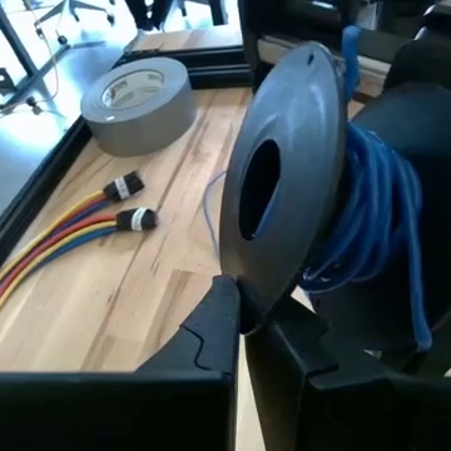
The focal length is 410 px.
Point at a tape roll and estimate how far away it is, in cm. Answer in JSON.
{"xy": [137, 104], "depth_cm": 46.6}
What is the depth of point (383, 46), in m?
0.136
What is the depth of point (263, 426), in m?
0.082
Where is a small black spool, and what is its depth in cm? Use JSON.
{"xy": [421, 117], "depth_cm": 10.2}
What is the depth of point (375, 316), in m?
0.106
